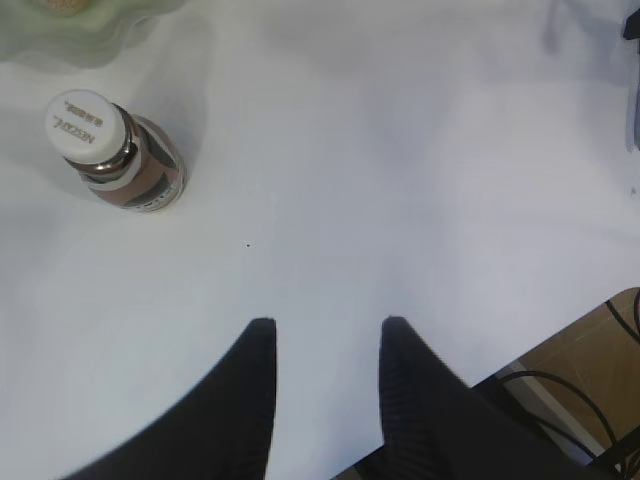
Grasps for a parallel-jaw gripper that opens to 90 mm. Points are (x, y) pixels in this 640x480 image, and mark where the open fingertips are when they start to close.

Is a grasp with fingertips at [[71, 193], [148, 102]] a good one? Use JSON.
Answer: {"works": true}

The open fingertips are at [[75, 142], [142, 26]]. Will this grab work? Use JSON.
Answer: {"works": false, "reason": "finger_hits_object"}

